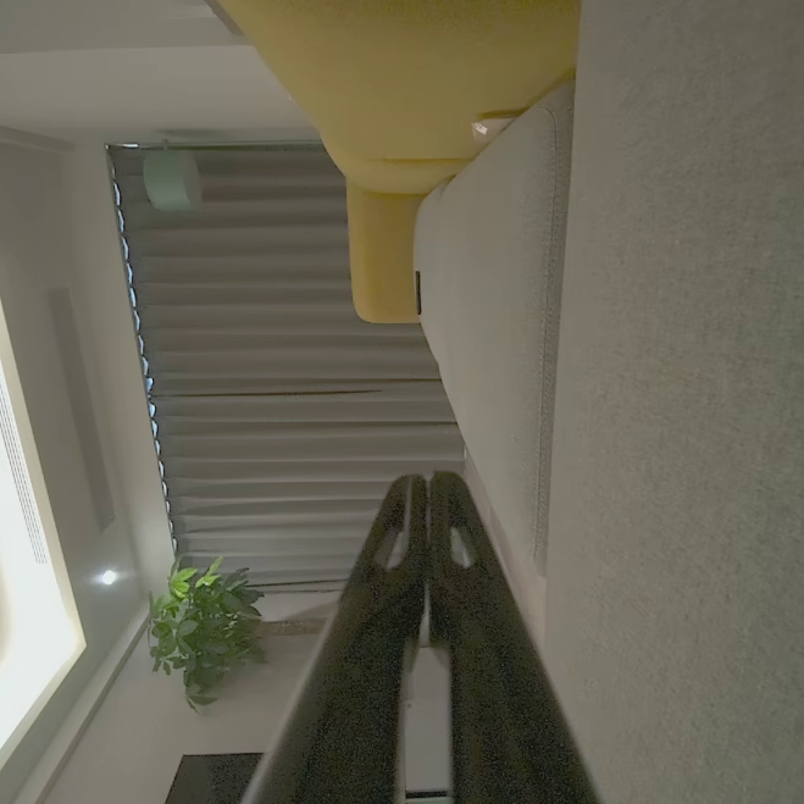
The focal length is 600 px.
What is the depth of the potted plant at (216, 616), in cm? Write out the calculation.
Real span ≈ 73.5 cm
Endpoints: (154, 669), (251, 587)
Span in the image = √((251 − 154)² + (669 − 587)²) = 127 px
Distance = focal length × real span ÷ span in the image = 600 × 73.5 ÷ 127 = 347.2 cm
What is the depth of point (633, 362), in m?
0.272
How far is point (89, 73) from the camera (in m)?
1.870
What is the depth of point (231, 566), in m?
4.443
